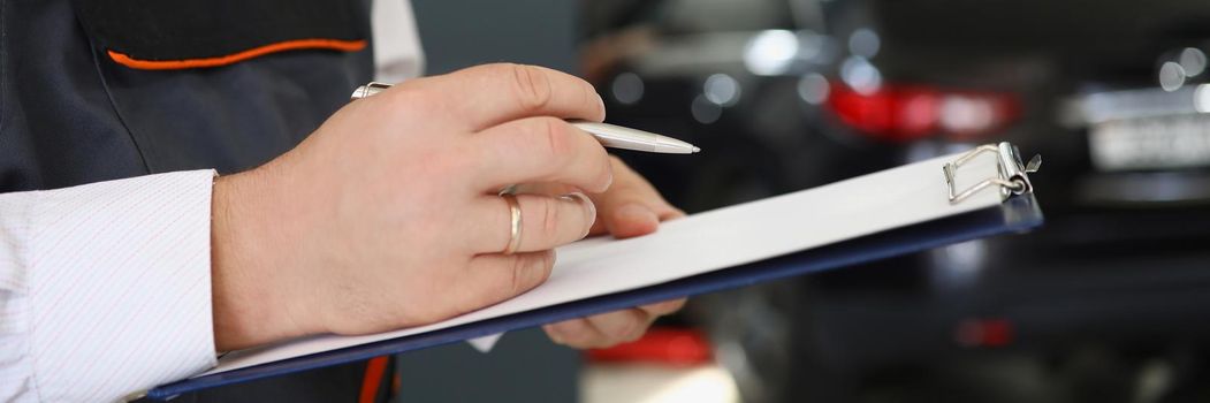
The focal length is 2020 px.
How long is the silver pen at (592, 128) in actual size?
(A) 7.7 in
(B) 4.8 in
-> B
Give me the depth of the white paper at (710, 244).
(A) 28.0 in
(B) 92.8 in
(C) 41.8 in
(D) 62.2 in
-> A
How far does the blue clipboard at (679, 288) extend at its longest?
(A) 18.6 in
(B) 11.4 in
-> B
Which has the lower depth value, the silver pen at (592, 128) or the orange trim on uniform at (237, 55)?
(A) the silver pen
(B) the orange trim on uniform
-> A
